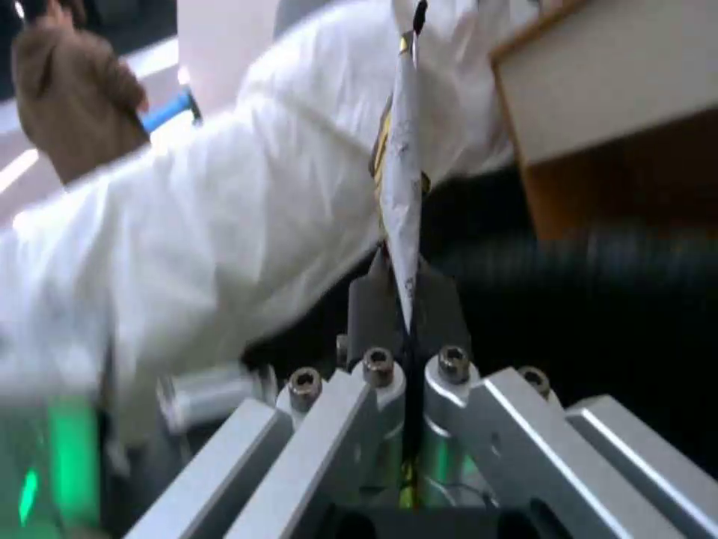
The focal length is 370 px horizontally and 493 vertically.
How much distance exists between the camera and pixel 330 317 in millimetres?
560

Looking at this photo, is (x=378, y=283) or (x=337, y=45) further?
(x=337, y=45)

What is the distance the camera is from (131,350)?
39.3 centimetres

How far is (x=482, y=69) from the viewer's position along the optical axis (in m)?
0.702

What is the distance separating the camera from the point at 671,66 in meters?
0.438

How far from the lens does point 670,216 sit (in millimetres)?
729

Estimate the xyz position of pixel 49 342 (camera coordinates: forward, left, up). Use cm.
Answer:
(36.2, 30.9, -5.3)

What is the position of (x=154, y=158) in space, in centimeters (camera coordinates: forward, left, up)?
(44.4, 25.0, 10.4)

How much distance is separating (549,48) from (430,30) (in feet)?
0.690

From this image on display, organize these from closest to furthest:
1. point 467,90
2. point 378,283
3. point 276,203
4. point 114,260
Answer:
point 378,283 → point 114,260 → point 276,203 → point 467,90

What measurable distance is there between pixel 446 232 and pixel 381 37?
33.1cm

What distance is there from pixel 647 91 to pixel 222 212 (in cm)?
55.5

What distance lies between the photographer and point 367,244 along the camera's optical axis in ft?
1.868

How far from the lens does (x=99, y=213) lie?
0.406 metres

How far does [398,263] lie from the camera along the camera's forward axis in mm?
119

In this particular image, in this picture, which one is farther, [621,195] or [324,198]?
[621,195]

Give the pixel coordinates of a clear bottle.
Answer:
(205, 389)

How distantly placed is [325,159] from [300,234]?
8.7 cm

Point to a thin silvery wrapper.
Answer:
[401, 188]
